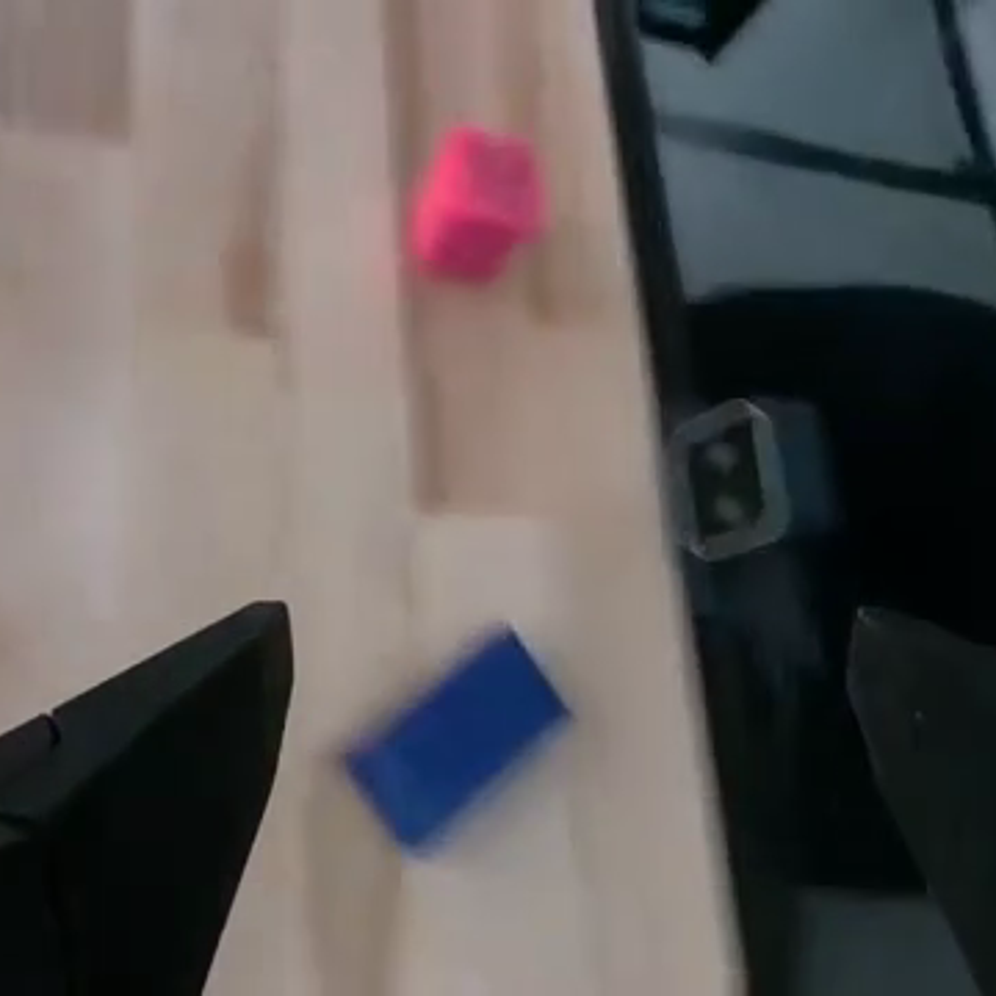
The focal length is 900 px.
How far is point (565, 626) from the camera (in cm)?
29.5
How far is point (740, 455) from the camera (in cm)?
28.9
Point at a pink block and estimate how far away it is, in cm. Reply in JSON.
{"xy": [471, 203], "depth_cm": 28.1}
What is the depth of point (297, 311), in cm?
29.1
